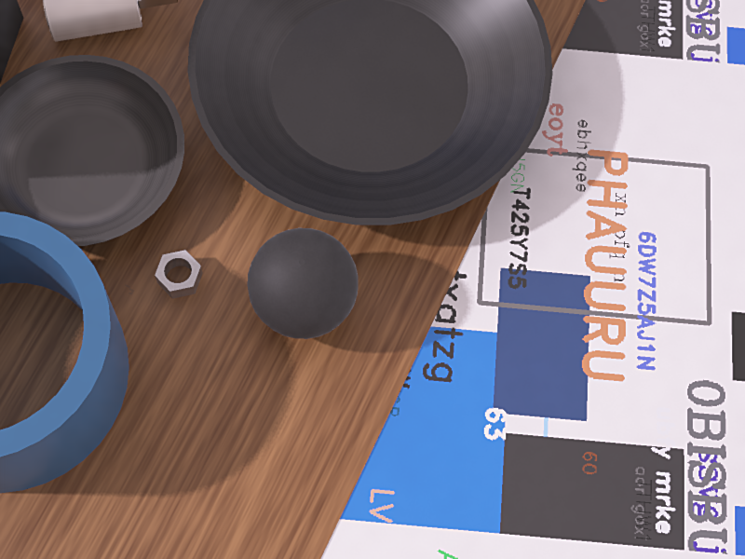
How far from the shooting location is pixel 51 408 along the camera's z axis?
0.467m

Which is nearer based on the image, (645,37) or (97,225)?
(97,225)

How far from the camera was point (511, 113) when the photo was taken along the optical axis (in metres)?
0.553

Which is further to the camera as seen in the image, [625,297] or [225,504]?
[625,297]

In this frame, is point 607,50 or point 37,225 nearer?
point 37,225

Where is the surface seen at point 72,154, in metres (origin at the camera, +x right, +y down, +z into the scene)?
(-0.124, -0.052, 0.553)

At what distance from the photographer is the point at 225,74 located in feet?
1.827

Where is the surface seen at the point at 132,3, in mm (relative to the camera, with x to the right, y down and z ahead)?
(-101, -116, 562)

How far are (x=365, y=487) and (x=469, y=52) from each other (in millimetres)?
194

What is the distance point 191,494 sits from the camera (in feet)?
1.661

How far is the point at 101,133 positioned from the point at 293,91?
8.3 cm

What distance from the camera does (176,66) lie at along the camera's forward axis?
1.885 ft

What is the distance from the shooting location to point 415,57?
1.888ft

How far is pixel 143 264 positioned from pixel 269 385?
73 mm

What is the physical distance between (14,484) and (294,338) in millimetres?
120

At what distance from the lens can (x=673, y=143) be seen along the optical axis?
56.9 centimetres

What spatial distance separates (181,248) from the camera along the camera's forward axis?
0.543 m
